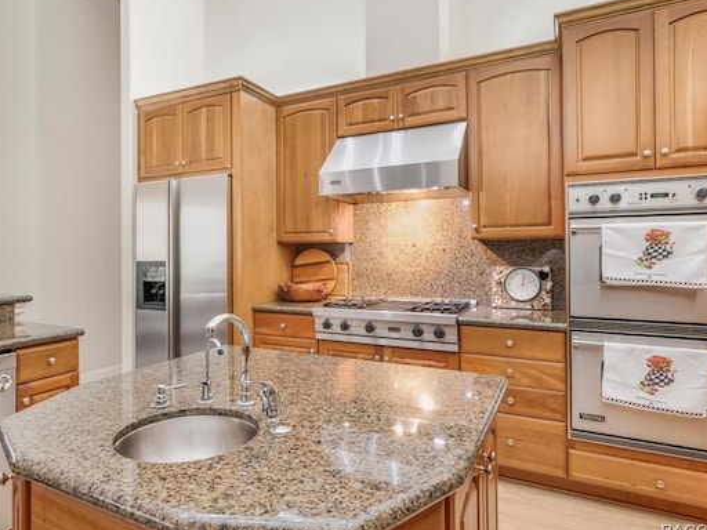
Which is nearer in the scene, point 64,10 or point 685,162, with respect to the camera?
point 685,162

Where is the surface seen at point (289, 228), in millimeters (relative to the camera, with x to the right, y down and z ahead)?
(-494, -280, 3501)

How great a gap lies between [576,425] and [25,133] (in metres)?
4.80

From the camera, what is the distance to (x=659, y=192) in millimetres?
2296

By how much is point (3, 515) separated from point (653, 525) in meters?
2.96

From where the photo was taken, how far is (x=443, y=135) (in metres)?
2.95

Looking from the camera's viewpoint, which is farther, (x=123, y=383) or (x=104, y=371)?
(x=104, y=371)

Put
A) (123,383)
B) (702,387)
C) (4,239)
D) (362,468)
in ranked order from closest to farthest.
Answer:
(362,468)
(123,383)
(702,387)
(4,239)

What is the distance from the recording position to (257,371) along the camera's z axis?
1562 millimetres

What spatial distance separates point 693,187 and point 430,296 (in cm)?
163

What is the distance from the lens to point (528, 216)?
2.80 metres

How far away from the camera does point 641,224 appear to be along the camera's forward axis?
90.8 inches

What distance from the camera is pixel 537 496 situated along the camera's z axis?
2.56 m

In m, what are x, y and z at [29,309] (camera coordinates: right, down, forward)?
(-2.92, 0.40, 4.00)

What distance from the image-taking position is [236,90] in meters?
3.15

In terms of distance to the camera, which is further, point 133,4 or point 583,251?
point 133,4

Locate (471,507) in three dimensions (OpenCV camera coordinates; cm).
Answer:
(27, 56, 110)

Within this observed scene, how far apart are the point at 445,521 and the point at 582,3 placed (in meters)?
3.26

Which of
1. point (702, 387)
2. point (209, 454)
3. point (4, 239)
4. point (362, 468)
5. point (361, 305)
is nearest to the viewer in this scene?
point (362, 468)

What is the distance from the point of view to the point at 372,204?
3557mm

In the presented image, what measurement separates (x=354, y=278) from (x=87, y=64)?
3527 mm

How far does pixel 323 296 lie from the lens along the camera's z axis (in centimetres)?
352

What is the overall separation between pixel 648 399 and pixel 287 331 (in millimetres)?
2029
